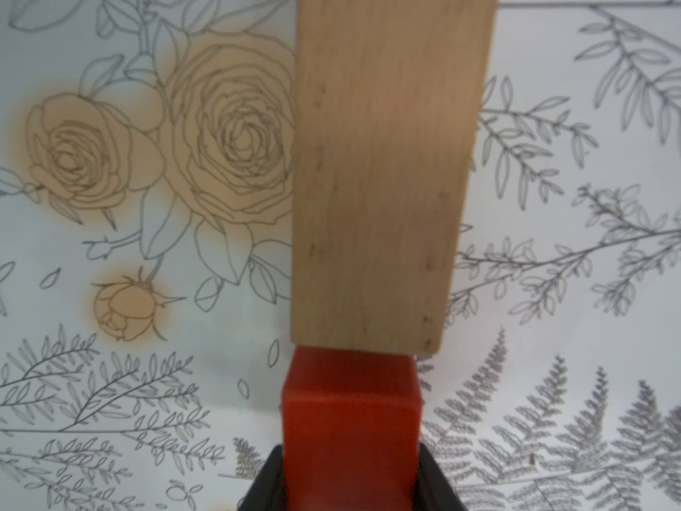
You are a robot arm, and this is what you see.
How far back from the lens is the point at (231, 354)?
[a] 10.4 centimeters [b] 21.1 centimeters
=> [a]
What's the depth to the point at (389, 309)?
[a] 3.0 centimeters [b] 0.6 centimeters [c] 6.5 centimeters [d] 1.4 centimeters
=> [c]
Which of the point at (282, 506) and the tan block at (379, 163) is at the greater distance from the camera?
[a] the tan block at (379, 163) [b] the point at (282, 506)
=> [b]
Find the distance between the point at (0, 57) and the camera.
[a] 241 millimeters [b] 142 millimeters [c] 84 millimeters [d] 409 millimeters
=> [c]
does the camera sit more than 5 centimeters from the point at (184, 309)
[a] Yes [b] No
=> [a]
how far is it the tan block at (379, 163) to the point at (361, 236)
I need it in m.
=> 0.012 meters.
